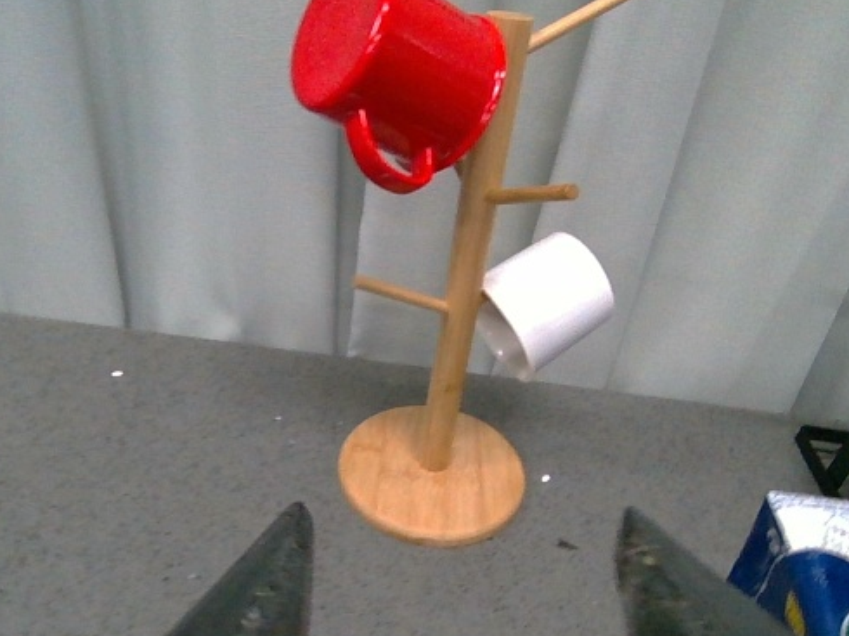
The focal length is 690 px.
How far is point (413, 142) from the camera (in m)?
0.302
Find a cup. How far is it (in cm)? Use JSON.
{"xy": [551, 295], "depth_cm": 39.5}
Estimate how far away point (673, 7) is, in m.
0.418
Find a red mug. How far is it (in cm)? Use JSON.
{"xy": [401, 66], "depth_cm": 27.5}
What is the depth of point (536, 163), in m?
0.495
